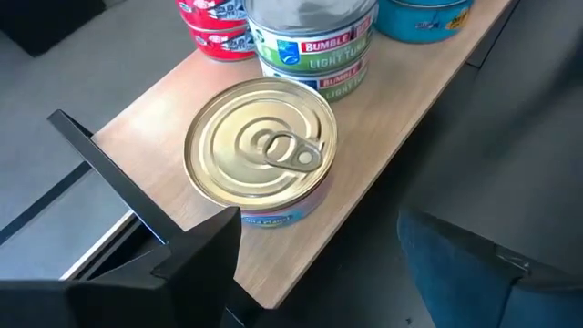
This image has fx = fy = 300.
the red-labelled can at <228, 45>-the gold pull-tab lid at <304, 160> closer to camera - the gold pull-tab lid
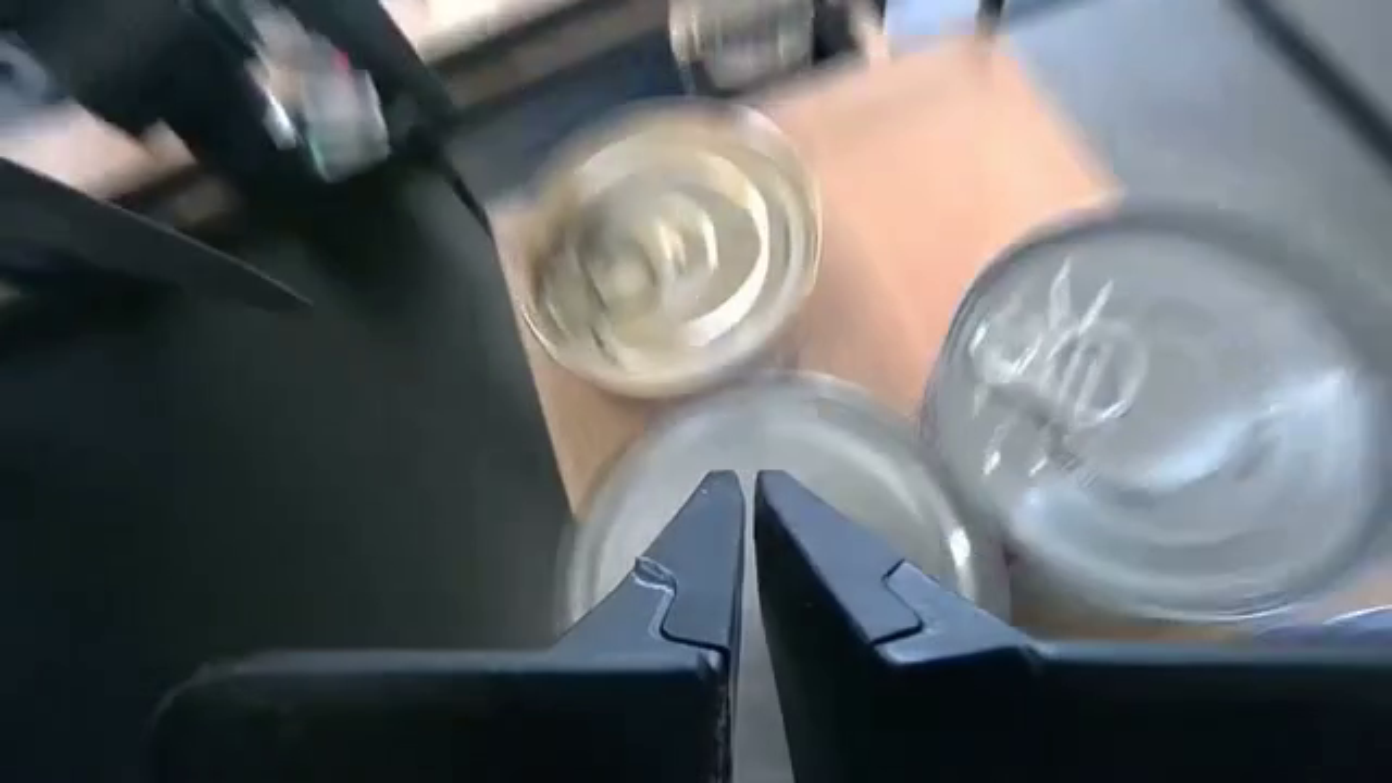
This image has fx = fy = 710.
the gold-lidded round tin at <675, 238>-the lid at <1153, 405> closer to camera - the lid
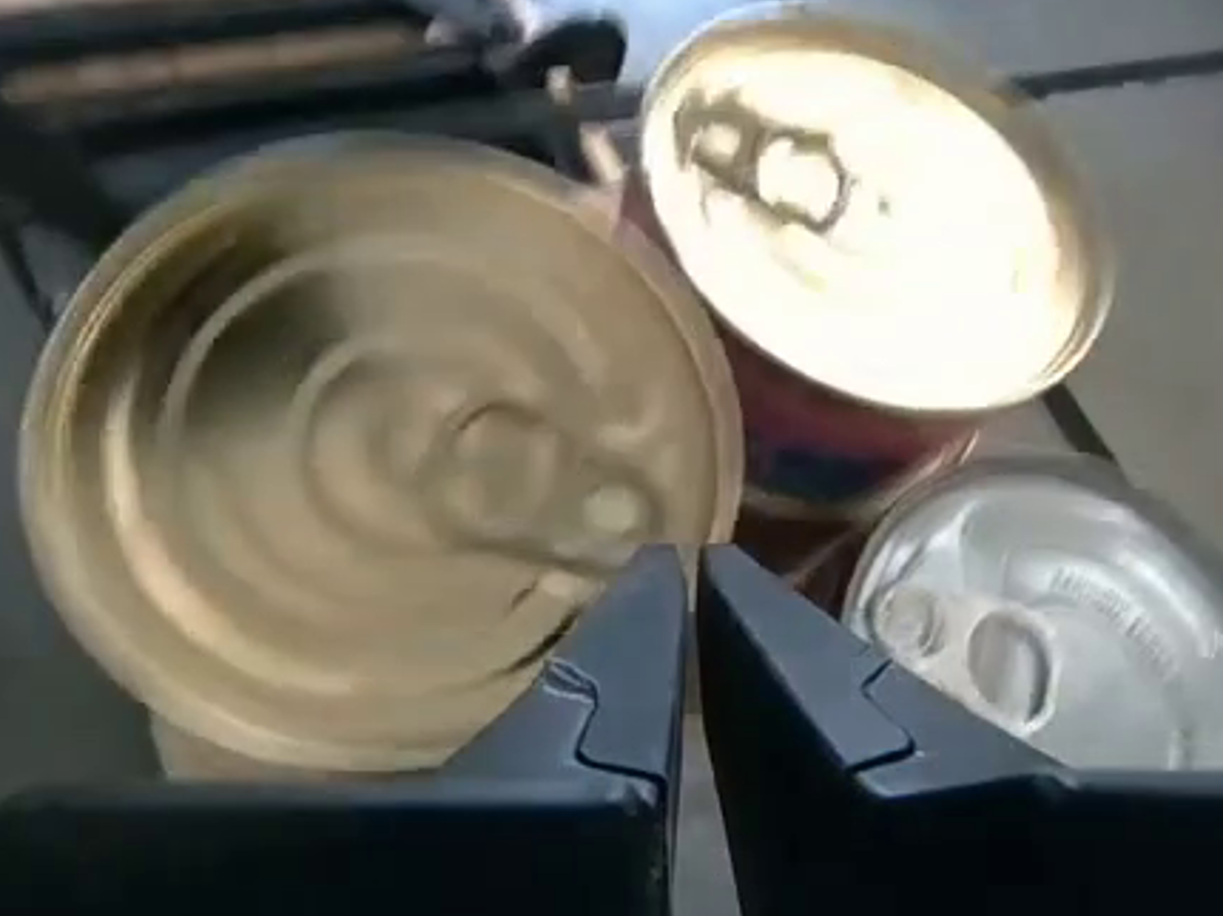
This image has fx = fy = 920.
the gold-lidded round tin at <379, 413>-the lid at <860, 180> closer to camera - the gold-lidded round tin
